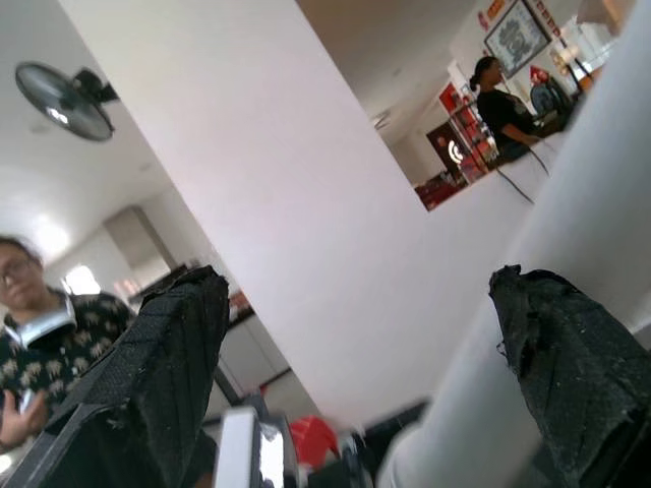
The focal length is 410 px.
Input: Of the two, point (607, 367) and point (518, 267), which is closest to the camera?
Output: point (607, 367)
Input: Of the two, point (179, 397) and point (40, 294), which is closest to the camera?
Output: point (179, 397)
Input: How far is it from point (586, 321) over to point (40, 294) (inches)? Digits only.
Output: 53.3
